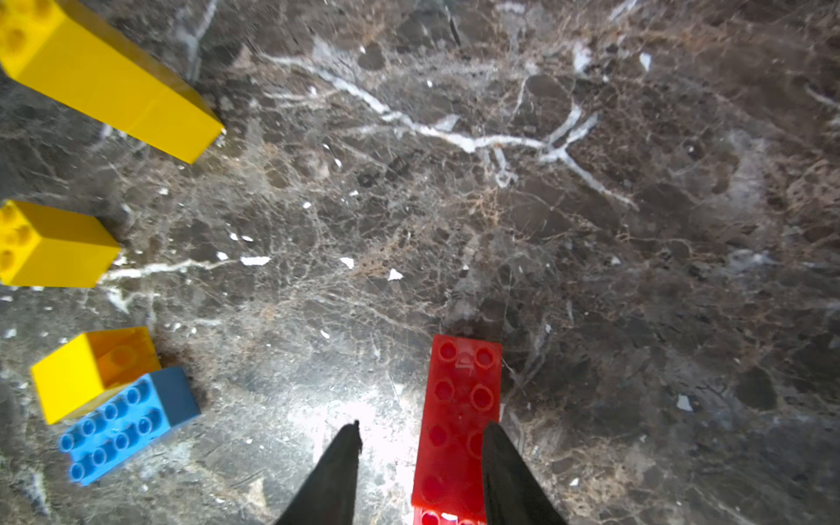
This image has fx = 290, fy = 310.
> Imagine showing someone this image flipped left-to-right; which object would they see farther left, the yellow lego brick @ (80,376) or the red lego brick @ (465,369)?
the red lego brick
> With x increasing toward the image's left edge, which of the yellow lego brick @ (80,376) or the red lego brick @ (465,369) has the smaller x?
the red lego brick
